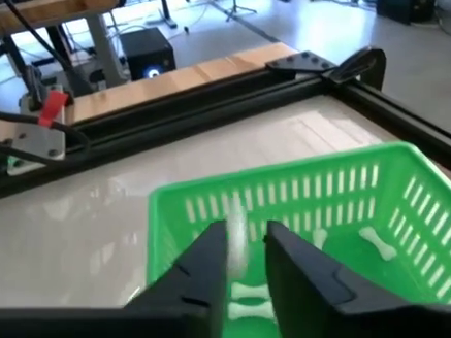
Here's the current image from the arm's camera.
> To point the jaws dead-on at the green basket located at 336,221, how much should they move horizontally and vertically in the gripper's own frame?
right by 2.4 inches, down by 1.6 inches
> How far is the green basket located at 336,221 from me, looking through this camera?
8.3 inches
